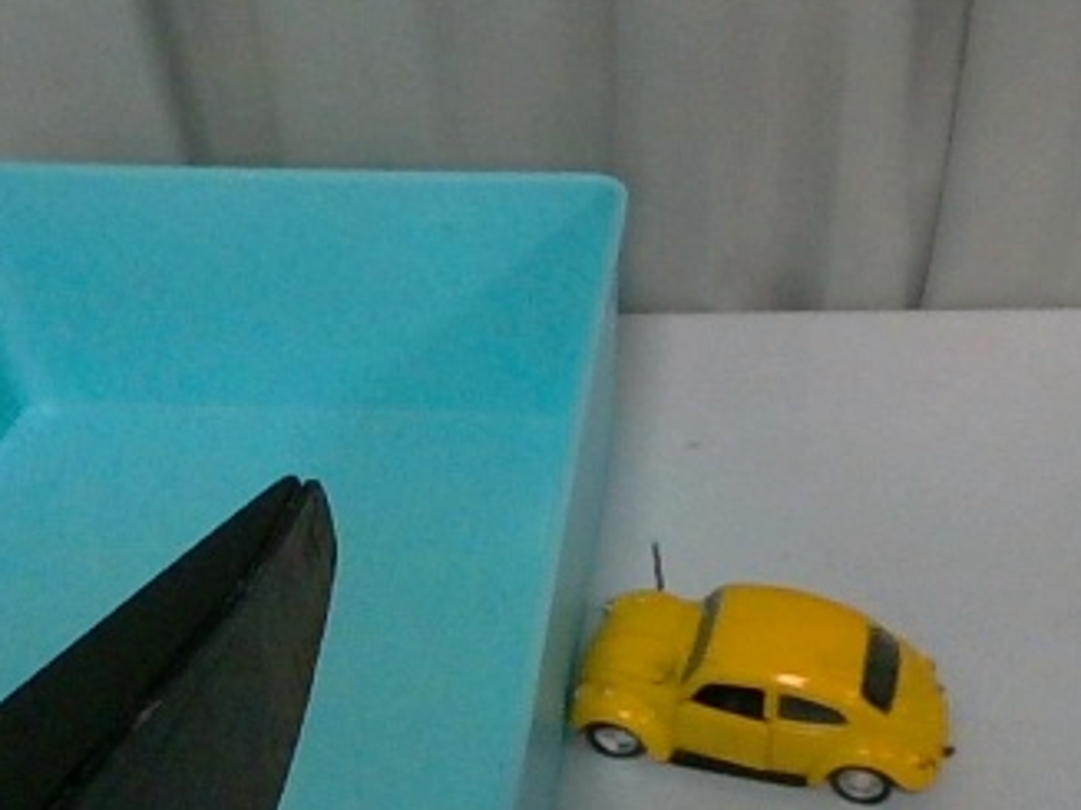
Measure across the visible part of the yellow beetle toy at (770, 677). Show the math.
True size ≈ 5.2 cm
Endpoints: (751, 776), (788, 588)
Size in pixels = √((788 − 751)² + (776 − 588)²) = 192 px
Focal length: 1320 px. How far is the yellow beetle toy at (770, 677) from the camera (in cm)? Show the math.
Distance from the camera = focal length × true size / size in pixels = 1320 × 5.2 / 192 = 35.8 cm
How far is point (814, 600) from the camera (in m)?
0.37
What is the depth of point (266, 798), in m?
0.09
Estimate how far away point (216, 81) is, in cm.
49.1
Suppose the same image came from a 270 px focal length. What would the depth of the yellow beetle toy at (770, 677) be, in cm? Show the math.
Distance from the camera = focal length × true size / size in pixels = 270 × 5.2 / 192 = 7.3 cm
